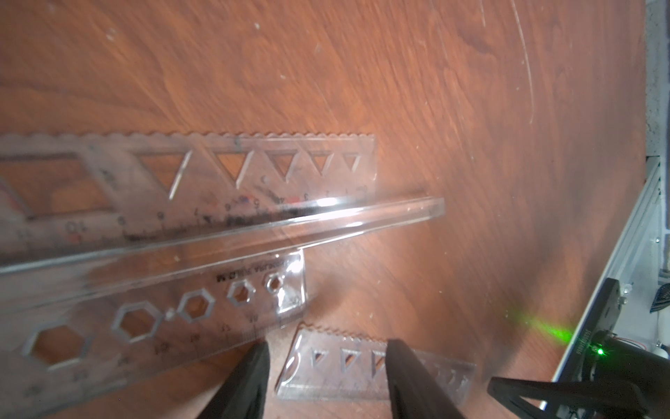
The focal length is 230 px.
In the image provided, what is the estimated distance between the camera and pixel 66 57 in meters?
0.062

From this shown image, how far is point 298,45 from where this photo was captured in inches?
3.53

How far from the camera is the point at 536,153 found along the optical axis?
0.603ft

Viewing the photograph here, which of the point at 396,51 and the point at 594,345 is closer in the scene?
the point at 396,51

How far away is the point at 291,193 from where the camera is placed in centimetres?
9.5

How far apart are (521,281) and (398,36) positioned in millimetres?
207

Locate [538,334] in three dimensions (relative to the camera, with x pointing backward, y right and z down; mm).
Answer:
(-232, 206, 113)

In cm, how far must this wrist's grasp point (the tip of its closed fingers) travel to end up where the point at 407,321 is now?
6.3

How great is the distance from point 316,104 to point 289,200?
38 millimetres

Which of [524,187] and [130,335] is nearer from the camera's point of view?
[130,335]

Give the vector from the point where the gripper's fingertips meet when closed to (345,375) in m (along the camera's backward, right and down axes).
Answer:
(-0.027, 0.007, 0.028)

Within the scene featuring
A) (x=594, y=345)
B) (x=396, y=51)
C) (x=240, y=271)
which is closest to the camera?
(x=240, y=271)

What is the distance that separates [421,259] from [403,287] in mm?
19

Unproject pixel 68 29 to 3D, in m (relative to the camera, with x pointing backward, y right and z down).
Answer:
(-0.062, -0.069, -0.045)

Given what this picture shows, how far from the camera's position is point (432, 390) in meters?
0.065

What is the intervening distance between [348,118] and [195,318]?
96 mm

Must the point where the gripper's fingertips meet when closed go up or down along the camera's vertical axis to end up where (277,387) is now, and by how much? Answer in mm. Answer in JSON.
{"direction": "down", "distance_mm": 22}

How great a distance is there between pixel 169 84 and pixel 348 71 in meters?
0.067

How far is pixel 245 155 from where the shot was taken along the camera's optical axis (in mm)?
86

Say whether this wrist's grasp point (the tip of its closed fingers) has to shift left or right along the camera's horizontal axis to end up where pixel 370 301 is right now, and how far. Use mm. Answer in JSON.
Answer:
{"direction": "right", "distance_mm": 21}

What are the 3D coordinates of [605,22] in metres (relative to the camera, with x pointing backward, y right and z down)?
(-0.209, 0.245, -0.159)

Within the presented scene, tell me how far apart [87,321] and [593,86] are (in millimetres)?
373

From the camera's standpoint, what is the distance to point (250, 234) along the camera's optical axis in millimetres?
90

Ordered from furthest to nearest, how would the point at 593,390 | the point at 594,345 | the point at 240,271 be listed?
the point at 594,345, the point at 593,390, the point at 240,271

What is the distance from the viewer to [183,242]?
8.0 centimetres

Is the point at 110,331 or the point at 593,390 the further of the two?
the point at 593,390

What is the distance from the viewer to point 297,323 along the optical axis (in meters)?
0.105
